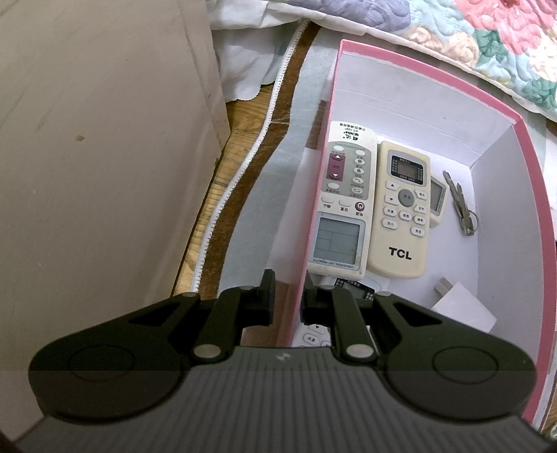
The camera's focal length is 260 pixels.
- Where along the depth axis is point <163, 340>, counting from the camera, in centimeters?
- 6.2cm, roughly.
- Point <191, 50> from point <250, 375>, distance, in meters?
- My estimate is 0.175m.
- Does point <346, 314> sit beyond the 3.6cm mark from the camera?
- yes
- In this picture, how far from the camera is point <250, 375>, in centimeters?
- 5.2cm from the camera.
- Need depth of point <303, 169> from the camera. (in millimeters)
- The depth is 252mm.
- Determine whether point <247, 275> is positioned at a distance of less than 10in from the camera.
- yes
